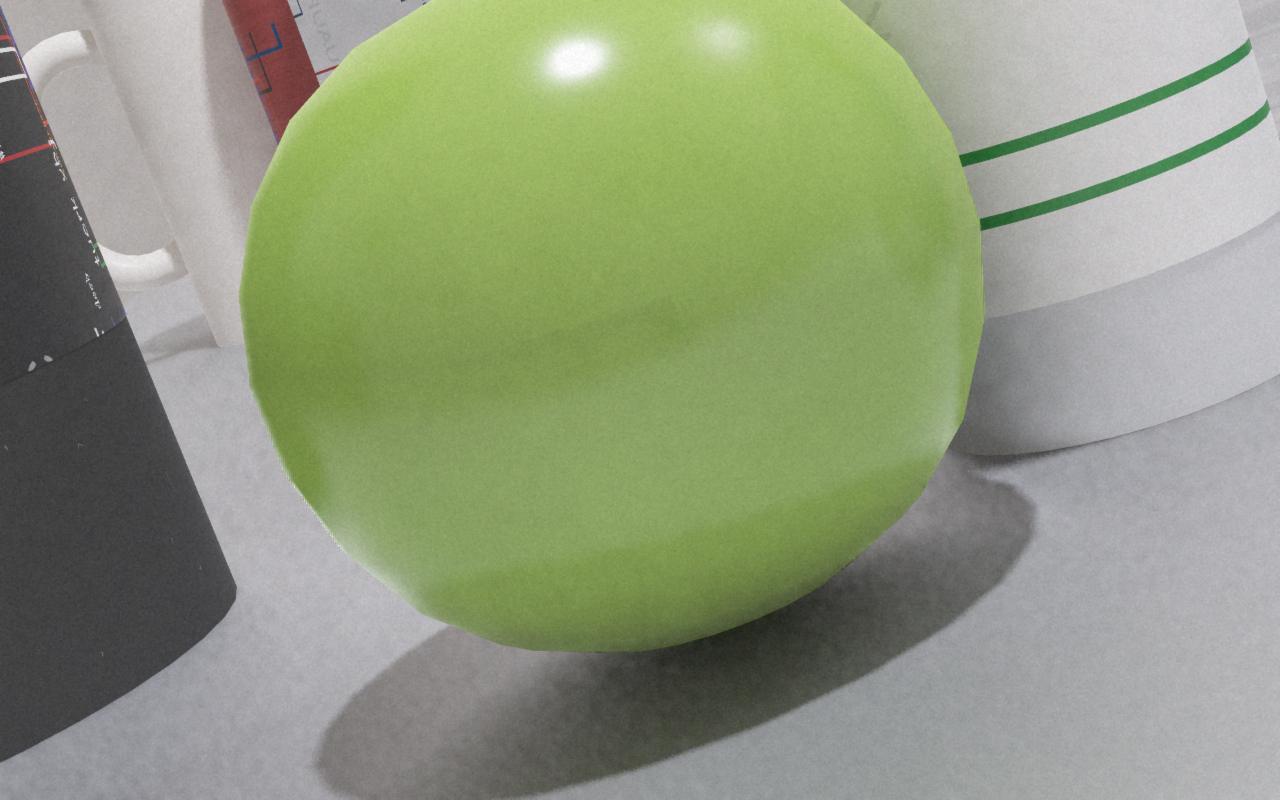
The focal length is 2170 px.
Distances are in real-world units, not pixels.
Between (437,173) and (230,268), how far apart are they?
0.416 metres

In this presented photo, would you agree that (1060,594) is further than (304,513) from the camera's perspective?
No

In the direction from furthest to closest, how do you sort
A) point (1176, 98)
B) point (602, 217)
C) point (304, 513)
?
point (304, 513), point (1176, 98), point (602, 217)

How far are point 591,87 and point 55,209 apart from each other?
0.118m

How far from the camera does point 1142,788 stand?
14.2 centimetres

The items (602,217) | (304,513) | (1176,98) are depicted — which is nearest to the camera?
(602,217)

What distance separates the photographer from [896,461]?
186mm

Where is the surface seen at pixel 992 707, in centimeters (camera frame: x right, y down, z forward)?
(2.7, 2.3, 16.4)

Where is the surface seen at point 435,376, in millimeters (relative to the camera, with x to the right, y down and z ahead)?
(-16, -2, 175)

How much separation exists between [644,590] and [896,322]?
0.031 metres

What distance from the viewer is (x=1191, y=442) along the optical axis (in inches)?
8.24

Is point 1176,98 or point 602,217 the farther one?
point 1176,98

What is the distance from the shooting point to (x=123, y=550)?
0.264 metres

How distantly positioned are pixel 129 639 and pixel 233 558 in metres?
0.054

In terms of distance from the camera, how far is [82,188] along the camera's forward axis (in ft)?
9.815

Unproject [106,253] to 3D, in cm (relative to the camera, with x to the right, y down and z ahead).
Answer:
(-14.9, -4.1, 60.6)

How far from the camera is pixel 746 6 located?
18.4cm

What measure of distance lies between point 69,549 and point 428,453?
9.5 centimetres

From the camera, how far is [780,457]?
17.7cm

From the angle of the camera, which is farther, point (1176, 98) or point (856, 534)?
point (1176, 98)

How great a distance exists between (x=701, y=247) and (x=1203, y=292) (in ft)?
0.225

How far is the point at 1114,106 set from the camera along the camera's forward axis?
0.697ft

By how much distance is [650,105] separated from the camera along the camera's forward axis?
17.4 centimetres
